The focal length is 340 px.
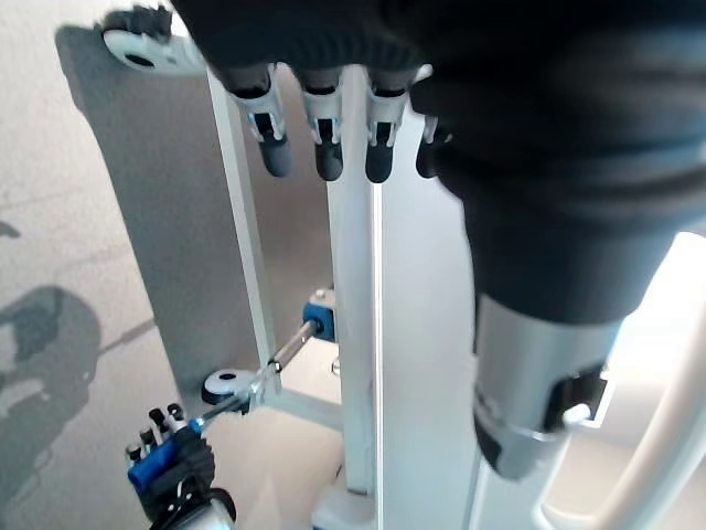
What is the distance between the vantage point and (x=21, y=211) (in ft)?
1.40

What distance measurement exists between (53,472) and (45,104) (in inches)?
19.82

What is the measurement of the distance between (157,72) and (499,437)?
2.236 ft

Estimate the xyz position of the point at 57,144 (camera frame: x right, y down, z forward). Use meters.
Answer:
(-0.390, -0.184, 0.452)

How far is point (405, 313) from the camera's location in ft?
1.10

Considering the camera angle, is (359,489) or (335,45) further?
(359,489)

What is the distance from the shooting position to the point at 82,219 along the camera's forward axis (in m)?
0.49

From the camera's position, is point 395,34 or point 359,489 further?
point 359,489

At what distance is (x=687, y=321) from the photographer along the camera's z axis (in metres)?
0.26

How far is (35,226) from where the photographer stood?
444mm

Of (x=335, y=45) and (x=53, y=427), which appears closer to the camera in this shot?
(x=335, y=45)

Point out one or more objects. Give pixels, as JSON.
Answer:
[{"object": "bed caster", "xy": [142, 43]}, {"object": "grey bed panel", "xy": [166, 222]}]

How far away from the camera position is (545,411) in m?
0.06

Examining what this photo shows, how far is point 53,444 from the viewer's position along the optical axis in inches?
19.59

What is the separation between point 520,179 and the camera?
46 millimetres

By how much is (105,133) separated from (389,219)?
46.0 centimetres

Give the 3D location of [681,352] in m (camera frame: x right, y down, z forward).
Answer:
(0.257, 0.054, 0.275)

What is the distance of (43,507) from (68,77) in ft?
1.95
